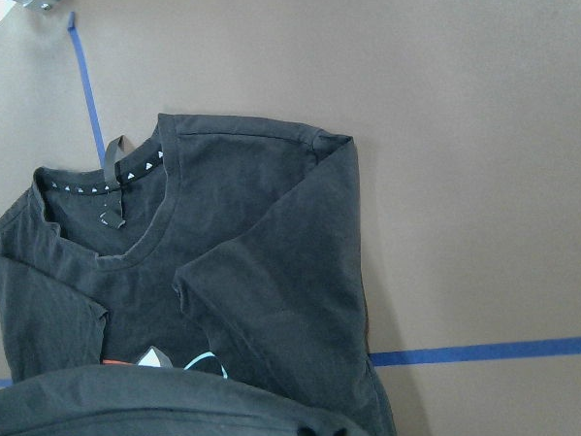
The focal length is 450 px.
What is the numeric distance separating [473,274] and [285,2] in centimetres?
22.8

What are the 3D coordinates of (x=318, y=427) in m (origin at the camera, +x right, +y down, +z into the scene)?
(0.012, 0.086, 0.186)

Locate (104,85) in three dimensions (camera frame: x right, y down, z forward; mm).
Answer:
(-175, -124, 418)

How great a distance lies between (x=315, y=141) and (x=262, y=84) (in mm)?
68

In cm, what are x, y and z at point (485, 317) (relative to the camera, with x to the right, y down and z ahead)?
(12.0, 6.1, 27.8)

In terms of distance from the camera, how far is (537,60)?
25.4 cm

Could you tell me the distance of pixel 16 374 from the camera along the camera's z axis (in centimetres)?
51.3

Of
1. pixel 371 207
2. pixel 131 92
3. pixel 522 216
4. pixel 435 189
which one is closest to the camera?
pixel 522 216

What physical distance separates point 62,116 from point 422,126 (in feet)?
1.174

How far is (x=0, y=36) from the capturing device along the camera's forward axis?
1.600ft

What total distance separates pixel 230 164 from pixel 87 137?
0.584ft

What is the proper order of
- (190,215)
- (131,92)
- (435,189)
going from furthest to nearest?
1. (131,92)
2. (190,215)
3. (435,189)

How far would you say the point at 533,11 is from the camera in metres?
0.252

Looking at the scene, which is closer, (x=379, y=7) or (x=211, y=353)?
(x=379, y=7)

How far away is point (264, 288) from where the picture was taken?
1.067ft

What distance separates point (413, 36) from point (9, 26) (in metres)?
0.441

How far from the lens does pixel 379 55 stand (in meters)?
0.295

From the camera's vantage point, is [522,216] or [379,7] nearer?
[522,216]

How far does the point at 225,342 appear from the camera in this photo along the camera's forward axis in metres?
0.371

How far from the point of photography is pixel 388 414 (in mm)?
299

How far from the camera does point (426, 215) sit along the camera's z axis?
0.951 ft

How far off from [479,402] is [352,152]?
17.8 cm
